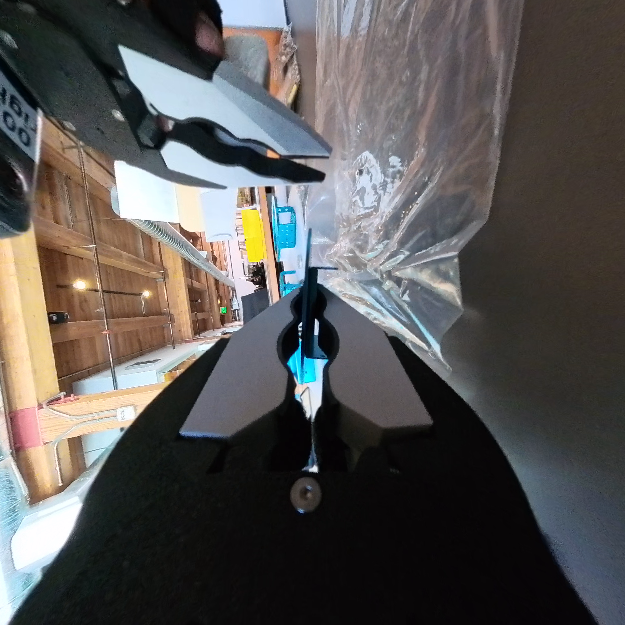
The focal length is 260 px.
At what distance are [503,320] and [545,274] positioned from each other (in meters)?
0.018

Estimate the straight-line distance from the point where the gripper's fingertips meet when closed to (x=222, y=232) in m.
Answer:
0.691

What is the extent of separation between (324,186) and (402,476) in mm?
234

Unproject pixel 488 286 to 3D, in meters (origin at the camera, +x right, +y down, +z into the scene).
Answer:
(0.055, -0.008, 0.083)

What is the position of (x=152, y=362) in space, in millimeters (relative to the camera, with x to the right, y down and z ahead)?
(-2603, 820, 4274)

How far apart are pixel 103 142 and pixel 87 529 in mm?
201

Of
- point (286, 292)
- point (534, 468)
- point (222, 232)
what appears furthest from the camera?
point (222, 232)

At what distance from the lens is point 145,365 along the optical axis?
4.149m

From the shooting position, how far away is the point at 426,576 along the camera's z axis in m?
0.041

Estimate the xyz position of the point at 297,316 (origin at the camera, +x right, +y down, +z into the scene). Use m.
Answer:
(-0.007, 0.002, 0.114)

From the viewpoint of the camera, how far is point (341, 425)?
71mm

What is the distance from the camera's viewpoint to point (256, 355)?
0.287 ft

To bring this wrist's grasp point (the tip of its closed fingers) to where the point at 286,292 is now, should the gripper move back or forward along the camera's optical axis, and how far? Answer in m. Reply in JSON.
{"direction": "forward", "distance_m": 0.259}

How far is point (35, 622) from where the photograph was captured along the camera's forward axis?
0.039 meters

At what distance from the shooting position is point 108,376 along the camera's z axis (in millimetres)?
3705

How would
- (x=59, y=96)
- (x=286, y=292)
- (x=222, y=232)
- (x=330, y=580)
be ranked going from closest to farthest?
(x=330, y=580)
(x=59, y=96)
(x=286, y=292)
(x=222, y=232)

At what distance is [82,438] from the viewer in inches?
117.94

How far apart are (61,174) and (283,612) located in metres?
5.721

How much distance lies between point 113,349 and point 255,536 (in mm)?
5803

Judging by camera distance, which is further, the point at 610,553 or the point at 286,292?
the point at 286,292

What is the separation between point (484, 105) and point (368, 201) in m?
0.081

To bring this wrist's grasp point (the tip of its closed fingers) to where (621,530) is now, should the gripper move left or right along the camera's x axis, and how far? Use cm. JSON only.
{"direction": "right", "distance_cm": 6.7}

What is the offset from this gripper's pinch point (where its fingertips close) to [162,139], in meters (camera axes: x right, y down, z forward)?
(-0.094, -0.093, 0.011)

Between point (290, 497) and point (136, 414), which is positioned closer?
point (290, 497)

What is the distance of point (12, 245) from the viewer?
2.198m

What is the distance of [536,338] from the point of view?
0.230 ft
